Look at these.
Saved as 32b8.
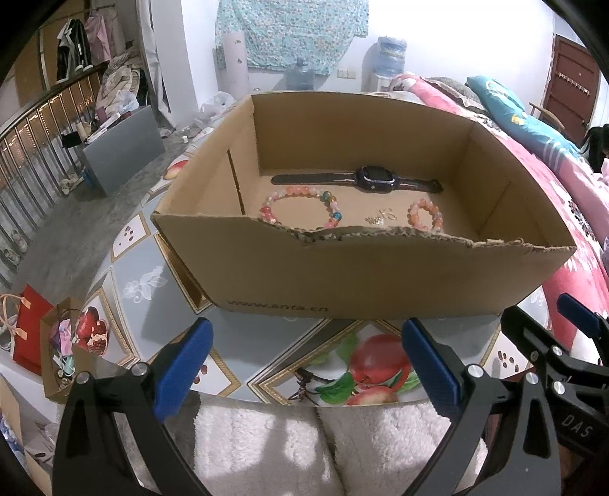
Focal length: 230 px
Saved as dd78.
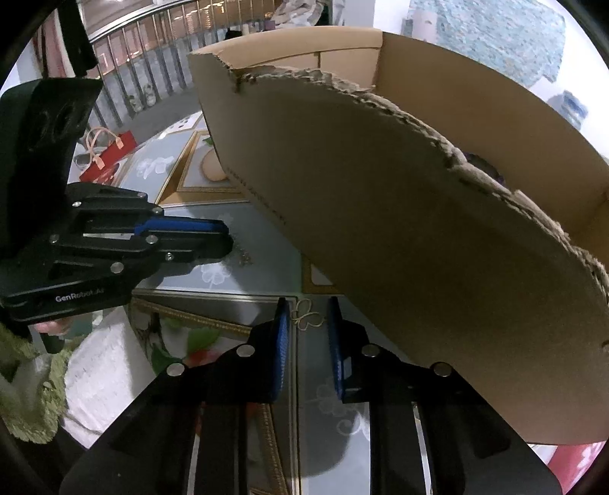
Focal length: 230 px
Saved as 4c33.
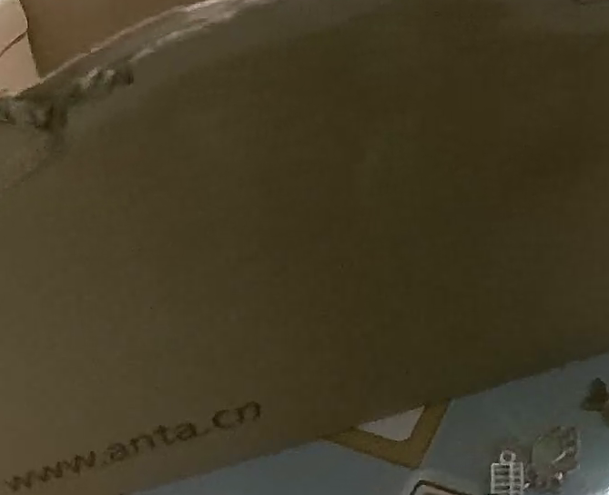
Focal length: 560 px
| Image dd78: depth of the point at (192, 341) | 118 millimetres |
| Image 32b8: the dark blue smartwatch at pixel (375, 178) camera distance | 274 millimetres |
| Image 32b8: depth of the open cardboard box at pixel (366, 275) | 122 millimetres |
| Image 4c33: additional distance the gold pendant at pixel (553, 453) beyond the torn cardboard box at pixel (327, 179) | 31 millimetres |
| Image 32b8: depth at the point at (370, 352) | 169 millimetres |
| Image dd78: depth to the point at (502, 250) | 34 millimetres |
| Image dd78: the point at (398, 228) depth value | 58 millimetres |
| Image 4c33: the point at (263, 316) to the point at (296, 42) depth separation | 33 millimetres |
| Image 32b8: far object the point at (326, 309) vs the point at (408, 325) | the point at (326, 309) |
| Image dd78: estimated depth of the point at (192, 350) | 115 millimetres |
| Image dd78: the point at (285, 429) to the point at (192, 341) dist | 72 millimetres |
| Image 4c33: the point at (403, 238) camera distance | 102 millimetres |
